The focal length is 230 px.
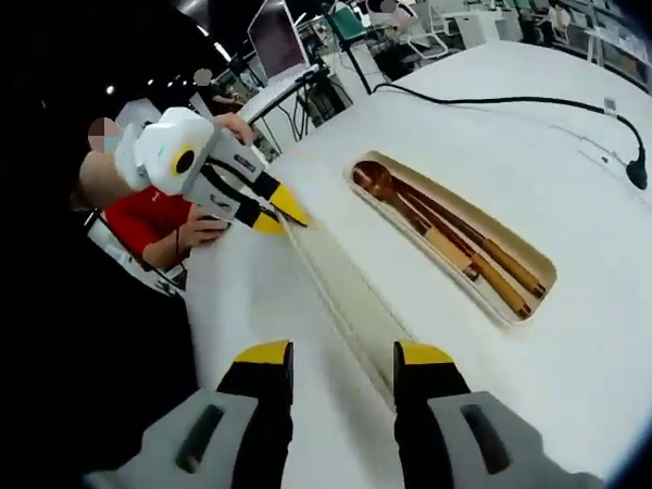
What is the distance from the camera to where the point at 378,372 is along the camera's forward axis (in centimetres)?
10.5

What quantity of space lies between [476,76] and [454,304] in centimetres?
46.3

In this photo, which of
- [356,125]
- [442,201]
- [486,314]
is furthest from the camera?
[356,125]

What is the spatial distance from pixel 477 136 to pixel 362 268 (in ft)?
0.71

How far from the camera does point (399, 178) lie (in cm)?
22.5

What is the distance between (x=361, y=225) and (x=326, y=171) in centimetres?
14.0

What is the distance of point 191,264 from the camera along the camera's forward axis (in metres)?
0.41

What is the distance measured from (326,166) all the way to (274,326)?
0.24m

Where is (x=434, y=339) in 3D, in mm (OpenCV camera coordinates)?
(72, 65, 134)

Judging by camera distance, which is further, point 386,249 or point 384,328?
point 386,249

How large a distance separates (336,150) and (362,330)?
0.31 metres

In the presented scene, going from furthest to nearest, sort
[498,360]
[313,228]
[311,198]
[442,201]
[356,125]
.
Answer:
[356,125], [311,198], [313,228], [442,201], [498,360]

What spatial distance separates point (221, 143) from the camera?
0.19 metres

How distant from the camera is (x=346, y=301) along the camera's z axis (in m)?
0.14

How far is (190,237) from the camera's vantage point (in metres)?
0.42

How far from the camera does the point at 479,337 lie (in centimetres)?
11.7

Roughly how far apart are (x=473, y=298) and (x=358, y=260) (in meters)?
0.11

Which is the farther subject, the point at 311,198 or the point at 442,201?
the point at 311,198

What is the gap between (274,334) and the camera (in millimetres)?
209

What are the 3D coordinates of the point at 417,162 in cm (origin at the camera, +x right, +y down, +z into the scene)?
(10.6, -9.6, 24.1)

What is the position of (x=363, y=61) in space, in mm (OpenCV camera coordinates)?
(289, -1526, 1451)

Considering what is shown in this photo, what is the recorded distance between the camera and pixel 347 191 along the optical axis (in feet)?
0.90
